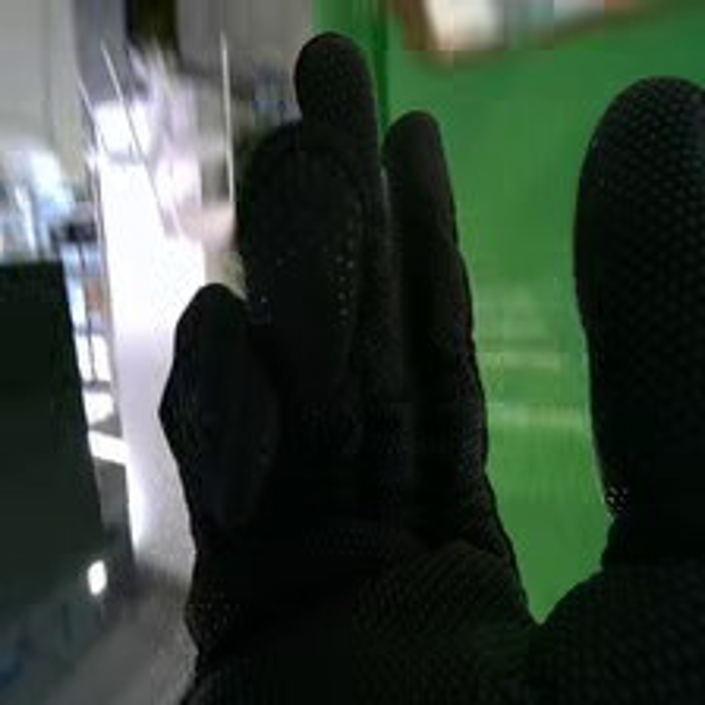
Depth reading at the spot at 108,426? 9.3 ft from the camera.
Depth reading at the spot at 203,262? 8.2 ft from the camera.
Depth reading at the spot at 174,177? 7.8 ft from the camera.
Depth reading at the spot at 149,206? 8.3 ft from the camera.
